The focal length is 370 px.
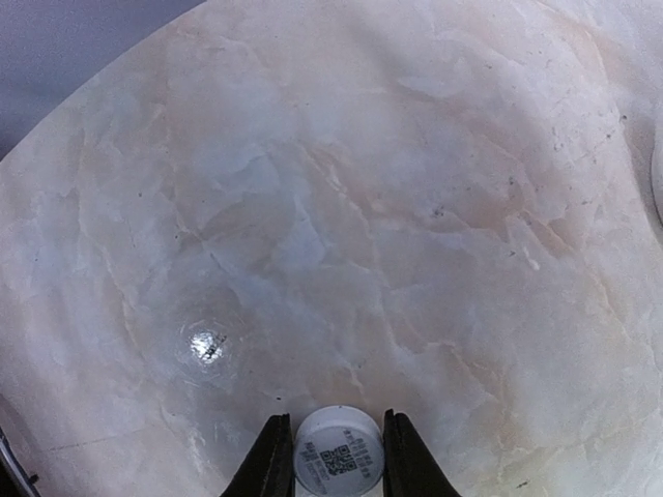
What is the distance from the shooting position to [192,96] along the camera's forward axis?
0.351 ft

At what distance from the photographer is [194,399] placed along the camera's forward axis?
100mm

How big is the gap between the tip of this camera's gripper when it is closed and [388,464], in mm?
21

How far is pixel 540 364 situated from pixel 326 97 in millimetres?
108

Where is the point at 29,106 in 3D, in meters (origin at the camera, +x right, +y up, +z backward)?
(-0.127, 0.060, -0.108)

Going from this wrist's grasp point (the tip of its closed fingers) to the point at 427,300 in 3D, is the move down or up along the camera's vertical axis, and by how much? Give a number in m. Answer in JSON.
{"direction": "up", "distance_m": 0.036}

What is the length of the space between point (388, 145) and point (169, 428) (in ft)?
0.366

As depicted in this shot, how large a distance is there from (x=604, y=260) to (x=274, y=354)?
0.373 ft

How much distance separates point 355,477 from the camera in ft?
0.270

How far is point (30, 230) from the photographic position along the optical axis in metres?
0.104

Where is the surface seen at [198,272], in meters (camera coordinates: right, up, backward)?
(-0.039, -0.007, -0.103)

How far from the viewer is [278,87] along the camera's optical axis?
0.107 m

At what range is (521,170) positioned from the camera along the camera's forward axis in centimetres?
10.5

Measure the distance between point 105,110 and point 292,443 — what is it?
12.6cm

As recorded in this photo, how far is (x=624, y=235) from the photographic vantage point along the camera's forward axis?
0.103 metres

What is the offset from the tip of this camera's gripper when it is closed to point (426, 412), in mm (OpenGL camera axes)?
(27, 2, -5)

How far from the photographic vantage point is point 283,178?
0.343 ft

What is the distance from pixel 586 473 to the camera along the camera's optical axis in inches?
3.79

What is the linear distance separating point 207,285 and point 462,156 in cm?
8.6

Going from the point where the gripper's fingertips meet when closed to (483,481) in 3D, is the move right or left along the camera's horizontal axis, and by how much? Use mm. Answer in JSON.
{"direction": "right", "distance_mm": 48}

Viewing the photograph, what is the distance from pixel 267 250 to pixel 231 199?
0.061 ft

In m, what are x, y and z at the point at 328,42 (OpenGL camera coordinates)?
(-0.001, 0.068, -0.108)
